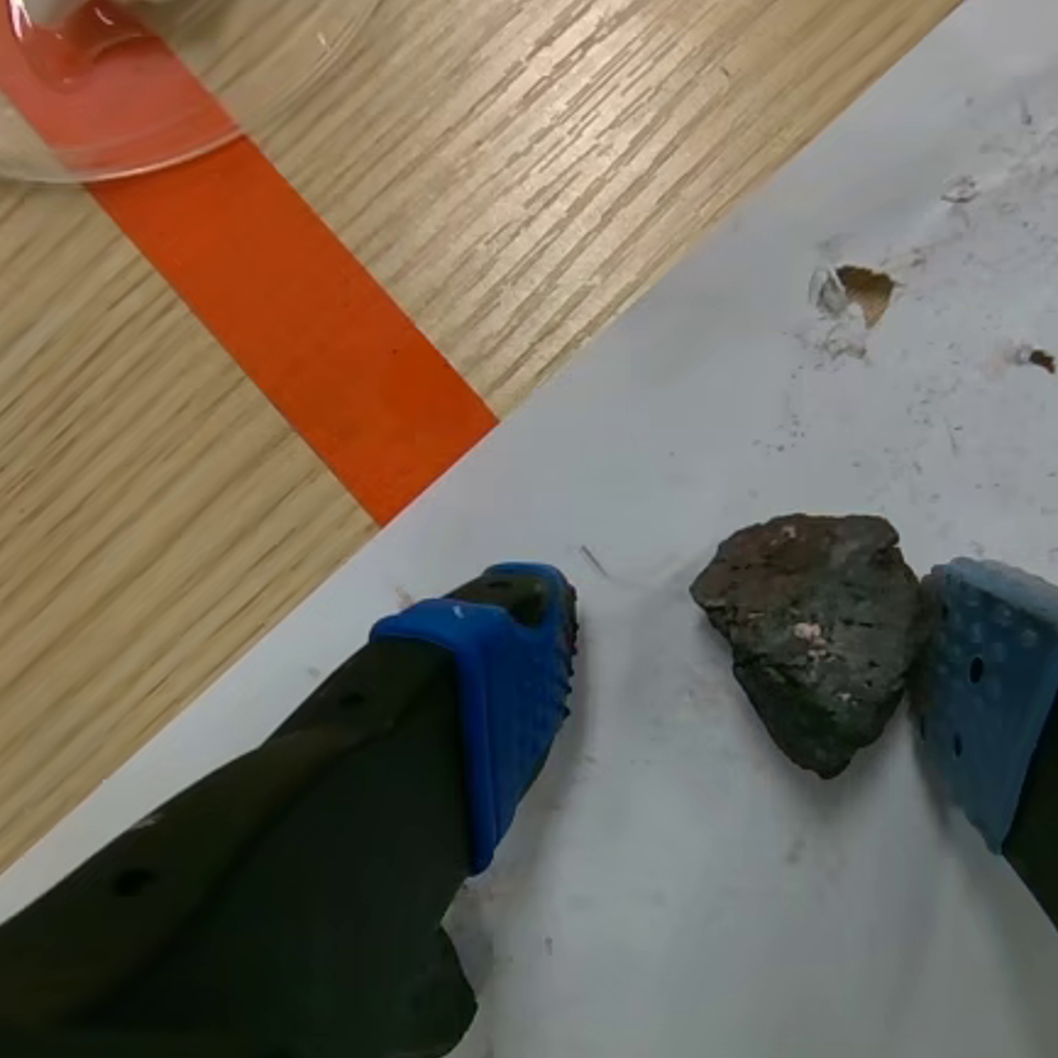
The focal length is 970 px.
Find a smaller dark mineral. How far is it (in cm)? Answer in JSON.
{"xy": [809, 594], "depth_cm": 10.2}
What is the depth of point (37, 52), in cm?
12.1
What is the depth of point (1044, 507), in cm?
11.6
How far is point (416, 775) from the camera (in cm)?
9.8
